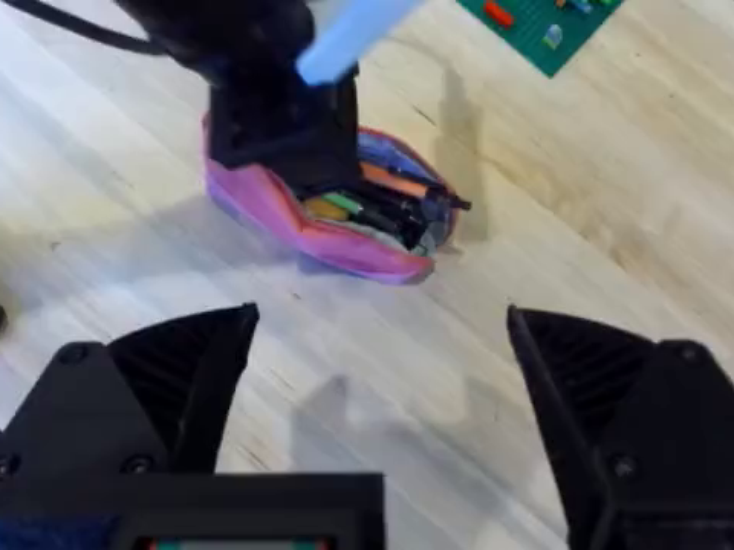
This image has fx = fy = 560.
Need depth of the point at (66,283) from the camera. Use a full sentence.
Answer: The depth of the point at (66,283) is 49.1 cm.
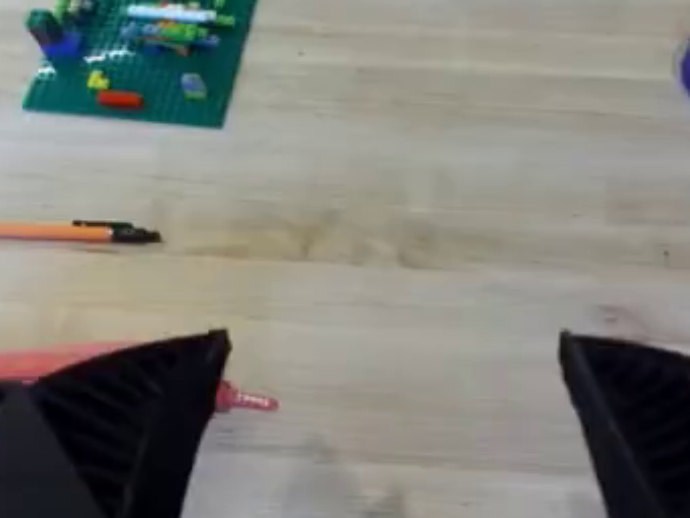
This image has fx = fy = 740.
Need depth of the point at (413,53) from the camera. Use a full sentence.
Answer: The depth of the point at (413,53) is 61.2 cm.
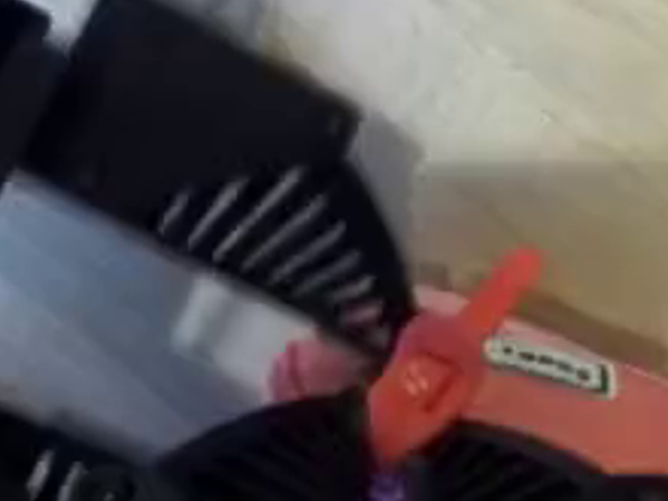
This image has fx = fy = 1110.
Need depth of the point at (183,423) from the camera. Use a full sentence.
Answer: The depth of the point at (183,423) is 32.1 cm.
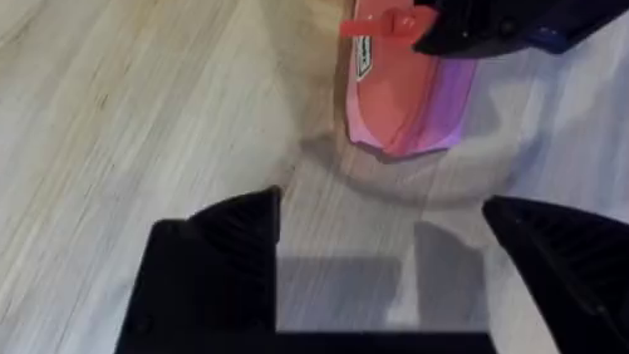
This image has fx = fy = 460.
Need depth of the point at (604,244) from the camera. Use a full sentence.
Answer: The depth of the point at (604,244) is 18.3 cm.
